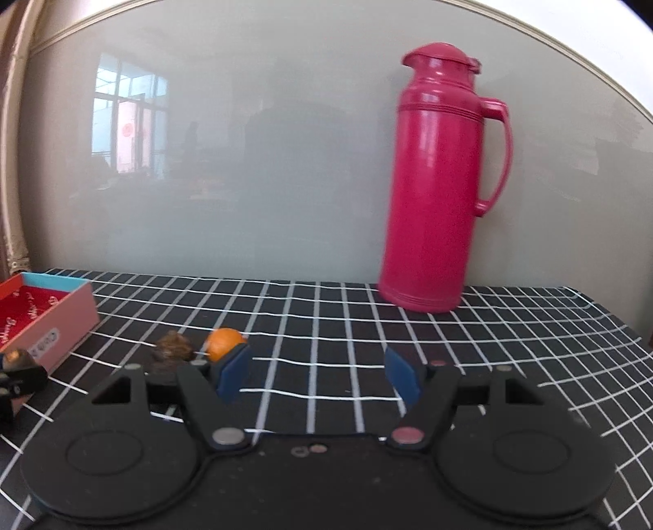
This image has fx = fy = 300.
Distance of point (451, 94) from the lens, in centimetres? Approximately 31.6 centimetres.
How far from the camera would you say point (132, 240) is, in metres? Approximately 0.494 metres.
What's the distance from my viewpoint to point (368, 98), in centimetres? Approximately 42.1 centimetres.
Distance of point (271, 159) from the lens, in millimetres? Approximately 454 millimetres.
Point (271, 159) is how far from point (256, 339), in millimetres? Approximately 286 millimetres.
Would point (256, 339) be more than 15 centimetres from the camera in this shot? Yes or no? Yes.
